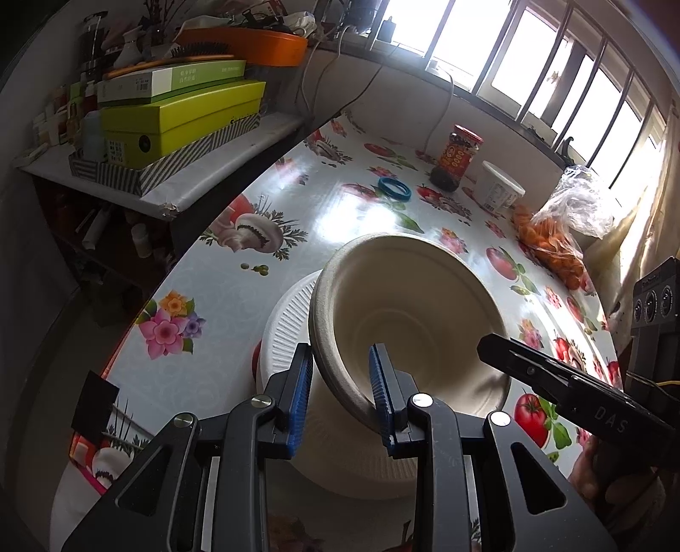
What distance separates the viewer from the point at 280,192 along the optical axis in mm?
302

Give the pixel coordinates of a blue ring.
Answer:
[394,189]

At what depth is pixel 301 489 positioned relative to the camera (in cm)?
12.4

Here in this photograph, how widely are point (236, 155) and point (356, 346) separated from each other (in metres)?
0.356

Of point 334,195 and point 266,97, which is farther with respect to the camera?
point 266,97

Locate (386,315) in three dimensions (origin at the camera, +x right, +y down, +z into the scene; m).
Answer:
(0.034, 0.021, 0.181)

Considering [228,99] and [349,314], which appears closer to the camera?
[349,314]

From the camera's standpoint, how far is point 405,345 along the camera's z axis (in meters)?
0.178

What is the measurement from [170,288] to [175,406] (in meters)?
0.094

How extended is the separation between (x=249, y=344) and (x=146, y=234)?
494 millimetres

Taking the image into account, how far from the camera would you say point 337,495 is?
0.126 m

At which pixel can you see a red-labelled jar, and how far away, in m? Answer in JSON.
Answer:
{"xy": [457, 157], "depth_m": 0.424}

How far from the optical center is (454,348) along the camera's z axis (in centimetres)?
16.9

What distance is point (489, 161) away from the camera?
549mm

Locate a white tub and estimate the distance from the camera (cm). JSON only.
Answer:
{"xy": [497, 191], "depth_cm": 45.1}

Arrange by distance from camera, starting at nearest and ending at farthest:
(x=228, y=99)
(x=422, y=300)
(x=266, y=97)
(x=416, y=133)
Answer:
(x=422, y=300) → (x=228, y=99) → (x=266, y=97) → (x=416, y=133)

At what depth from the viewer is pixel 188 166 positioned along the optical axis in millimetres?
304

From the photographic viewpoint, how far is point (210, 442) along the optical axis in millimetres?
61

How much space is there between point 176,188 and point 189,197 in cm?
2.7

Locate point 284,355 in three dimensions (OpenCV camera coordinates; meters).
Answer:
(-0.031, 0.040, 0.144)
